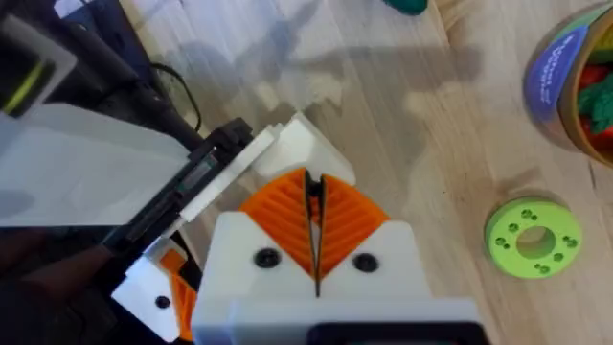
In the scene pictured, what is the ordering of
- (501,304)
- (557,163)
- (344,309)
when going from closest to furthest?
(344,309) → (557,163) → (501,304)

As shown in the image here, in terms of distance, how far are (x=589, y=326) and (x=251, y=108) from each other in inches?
17.89

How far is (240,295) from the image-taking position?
4.59 inches

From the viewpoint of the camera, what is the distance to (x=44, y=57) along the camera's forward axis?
0.11 meters

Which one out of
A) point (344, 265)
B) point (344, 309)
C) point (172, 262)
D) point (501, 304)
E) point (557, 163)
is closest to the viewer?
point (344, 309)

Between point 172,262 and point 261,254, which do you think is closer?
point 261,254

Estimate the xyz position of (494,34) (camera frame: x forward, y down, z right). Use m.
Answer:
(0.331, -0.127, 0.174)

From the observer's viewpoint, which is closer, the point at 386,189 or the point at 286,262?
the point at 286,262

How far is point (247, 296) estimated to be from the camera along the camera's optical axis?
0.12 meters

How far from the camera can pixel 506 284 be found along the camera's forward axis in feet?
1.30

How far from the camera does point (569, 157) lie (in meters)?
0.35

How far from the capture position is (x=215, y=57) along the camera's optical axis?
0.37 metres

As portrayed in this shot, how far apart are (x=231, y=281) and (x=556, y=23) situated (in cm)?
36.7

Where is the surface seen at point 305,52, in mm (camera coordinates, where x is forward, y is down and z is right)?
(355, -117, -6)

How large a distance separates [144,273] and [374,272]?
0.16 meters

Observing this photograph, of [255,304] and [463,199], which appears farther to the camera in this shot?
[463,199]

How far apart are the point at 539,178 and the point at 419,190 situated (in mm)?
122

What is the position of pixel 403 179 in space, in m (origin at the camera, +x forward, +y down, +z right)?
(0.378, 0.013, 0.101)

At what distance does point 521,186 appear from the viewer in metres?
0.37

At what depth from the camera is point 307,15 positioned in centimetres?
34.5

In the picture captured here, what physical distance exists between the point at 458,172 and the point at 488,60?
115 mm

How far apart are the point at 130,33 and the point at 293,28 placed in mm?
171

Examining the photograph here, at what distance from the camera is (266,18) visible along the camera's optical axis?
1.150ft
